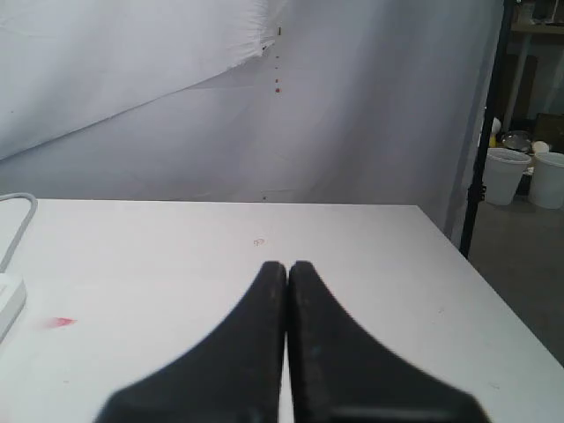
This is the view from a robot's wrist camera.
To center the gripper on the power strip at <16, 295>, go left or right?
Left, as far as I can tell.
Estimate the distance between the camera and the power strip at <16, 295>. Give it in inches.
Depth: 16.9 in.
